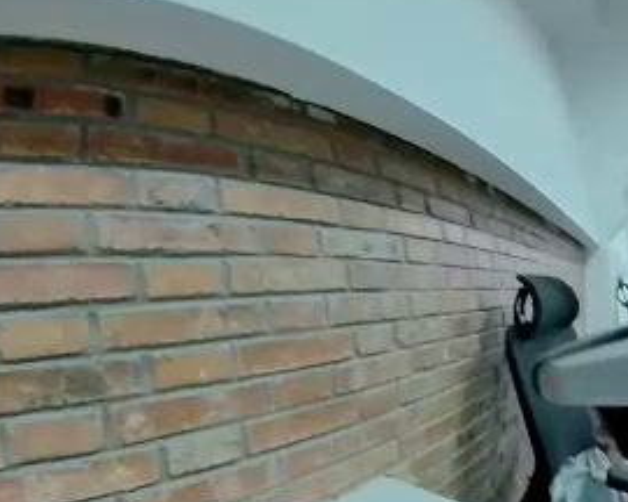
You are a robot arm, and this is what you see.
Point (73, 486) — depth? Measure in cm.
about 26.6 cm
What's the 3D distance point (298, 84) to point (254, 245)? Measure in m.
about 0.253 m
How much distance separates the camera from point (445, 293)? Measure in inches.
about 32.6 in
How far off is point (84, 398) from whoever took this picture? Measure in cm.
about 30.4 cm
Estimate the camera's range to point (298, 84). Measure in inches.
about 20.9 in
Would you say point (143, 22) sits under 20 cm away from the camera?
no
